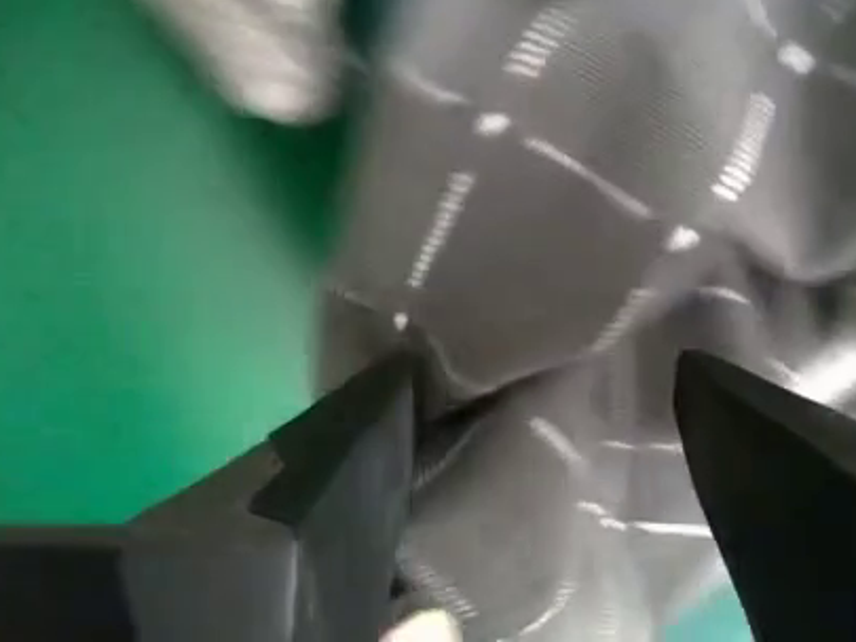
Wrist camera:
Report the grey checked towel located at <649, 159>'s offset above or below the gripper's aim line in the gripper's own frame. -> up: 3.3 cm
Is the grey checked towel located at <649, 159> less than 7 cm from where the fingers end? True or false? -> true
